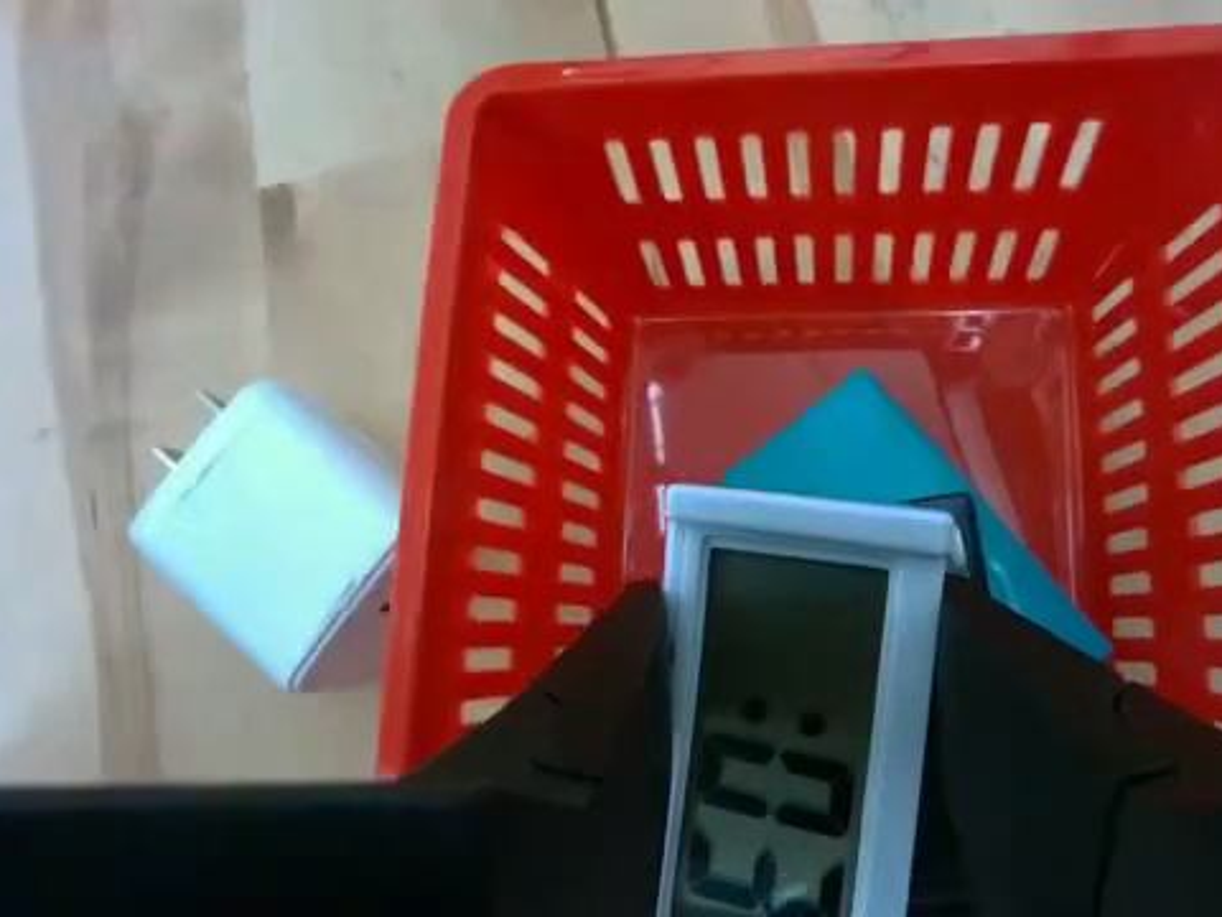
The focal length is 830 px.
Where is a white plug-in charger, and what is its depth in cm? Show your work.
Location: (263, 526)
Opposite edges: (217, 623), (378, 449)
Size in the image = √((378 − 217)² + (623 − 449)²) = 237 px
Real size ≈ 3.8 cm
Distance = focal length × real size ÷ size in the image = 830 × 3.8 ÷ 237 = 13.3 cm
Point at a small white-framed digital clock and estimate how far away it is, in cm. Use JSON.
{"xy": [803, 576], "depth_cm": 9.3}
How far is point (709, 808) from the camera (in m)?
0.095
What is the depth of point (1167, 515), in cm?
12.0
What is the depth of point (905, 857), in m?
0.092
